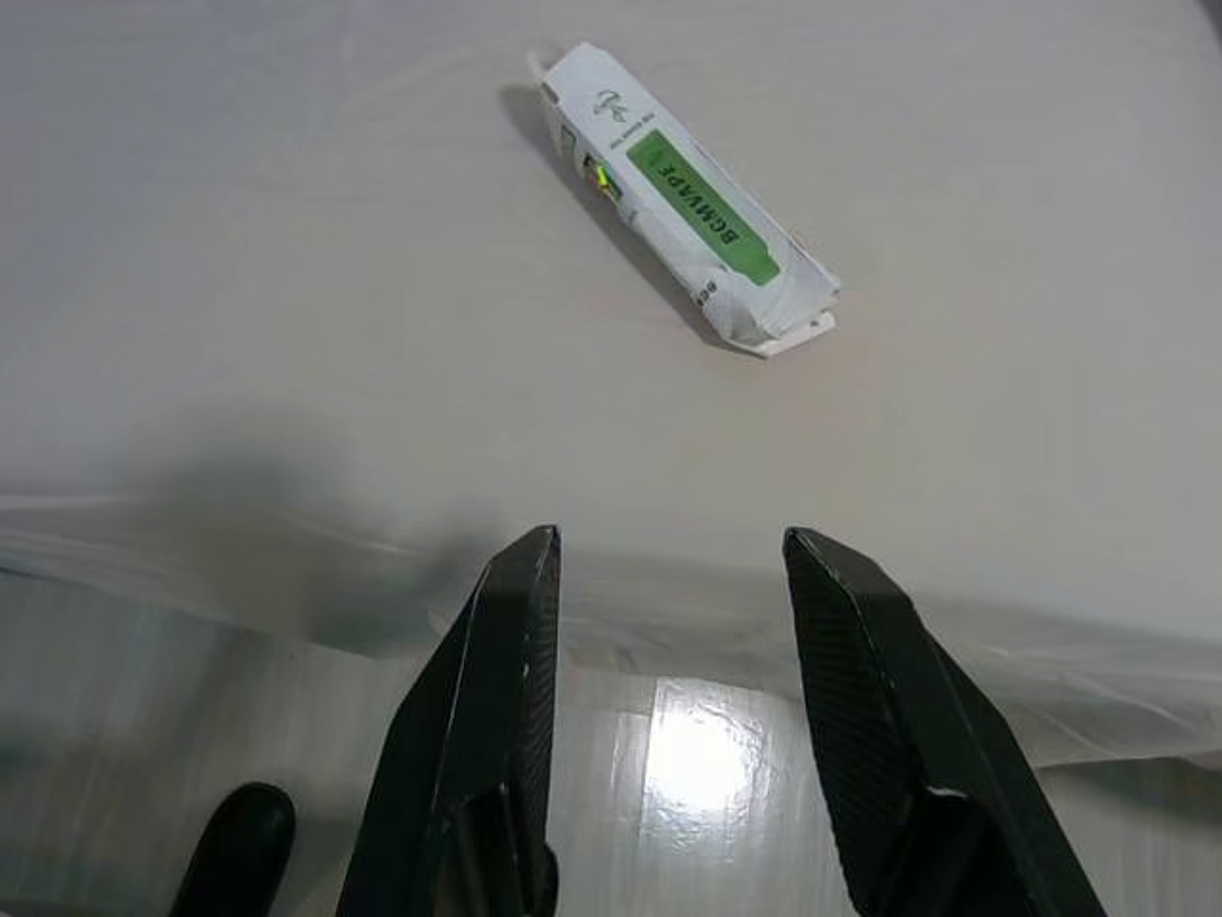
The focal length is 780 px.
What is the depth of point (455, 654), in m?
0.083
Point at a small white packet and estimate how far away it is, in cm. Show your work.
Location: (760, 291)
Endpoints: (640, 234), (713, 161)
Size in pixels = sqrt((713 - 640)^2 + (234 - 161)^2) = 103 px
Physical size ≈ 3.9 cm
Depth = focal length * physical size / size in pixels = 780 * 3.9 / 103 = 29.5 cm
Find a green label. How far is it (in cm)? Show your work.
Location: (707, 211)
Endpoints: (639, 142), (770, 279)
Size in pixels = sqrt((770 - 639)^2 + (279 - 142)^2) = 190 px
Physical size ≈ 7.4 cm
Depth = focal length * physical size / size in pixels = 780 * 7.4 / 190 = 30.4 cm
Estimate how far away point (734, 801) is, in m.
0.696
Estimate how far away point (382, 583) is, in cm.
33.1
